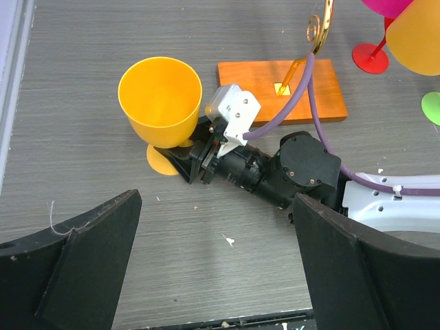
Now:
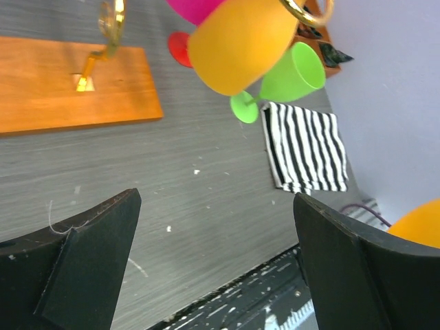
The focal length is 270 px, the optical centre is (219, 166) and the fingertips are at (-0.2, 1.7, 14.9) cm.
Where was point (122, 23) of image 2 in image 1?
[327, 29]
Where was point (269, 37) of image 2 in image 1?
out of view
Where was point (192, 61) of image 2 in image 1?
[390, 48]
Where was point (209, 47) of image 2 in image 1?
[412, 29]
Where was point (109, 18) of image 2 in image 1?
[317, 27]
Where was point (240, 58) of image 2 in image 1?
out of view
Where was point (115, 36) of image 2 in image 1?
[319, 40]
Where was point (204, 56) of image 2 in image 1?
[405, 39]
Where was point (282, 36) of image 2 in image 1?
out of view
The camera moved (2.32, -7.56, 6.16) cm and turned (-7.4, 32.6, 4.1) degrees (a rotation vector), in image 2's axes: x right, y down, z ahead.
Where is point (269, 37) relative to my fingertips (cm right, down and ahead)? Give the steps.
In image 1: out of view, so can't triangulate
Estimated depth ≈ 23.2 cm
Right of the camera = (x - centre x) × depth / focal length = (269 - 219) × 23.2 / 270 = 4.3 cm
Down from the camera = (y - centre y) × depth / focal length = (37 - 166) × 23.2 / 270 = -11.1 cm
From the fingertips = (right, down, depth) - fingertips = (4.3, -11.1, 23.2) - (-0.2, 1.7, 14.9) = (4.5, -12.8, 8.3) cm
If I closed now, would that point be between the fingertips? no
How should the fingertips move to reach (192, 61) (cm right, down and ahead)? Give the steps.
In image 1: (390, 48)
Lens distortion: small
Corrected for the turn = (390, 48) rotated by (7.4, -32.6, -4.1) degrees = (213, 20)
Shift in y = 20 - 61 = -41 px
Pixels from centre = 20 - 166 = -146 px
Depth = (focal length × move down - pixels from centre × move ahead) / shift = (270 × (-7.56) - (-146) × 6.16) / (-41) = (-2041.2 - (-899.36)) / (-41) = -1141.84 / (-41) = 27.8 cm
Right of the camera = (x - centre x) × depth / focal length = (192 - 219) × 27.8 / 270 = -2.8 cm
Down from the camera = (y - centre y) × depth / focal length = (61 - 166) × 27.8 / 270 = -10.8 cm
From the fingertips = (right, down, depth) - fingertips = (-2.8, -10.8, 27.8) - (-0.2, 1.7, 14.9) = (-2.6, -12.5, 12.9) cm
If I closed now, would that point be between the fingertips? no
